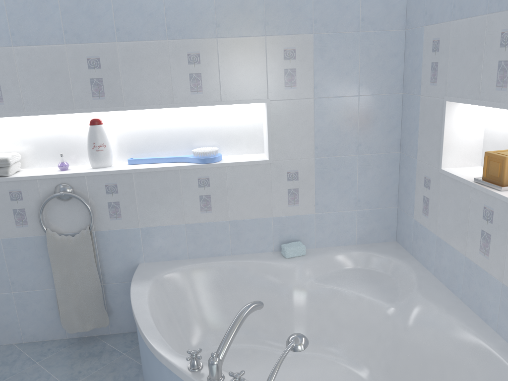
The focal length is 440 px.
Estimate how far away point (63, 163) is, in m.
2.42
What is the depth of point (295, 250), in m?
2.53
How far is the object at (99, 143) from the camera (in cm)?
245.5
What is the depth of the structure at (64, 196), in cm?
240.7
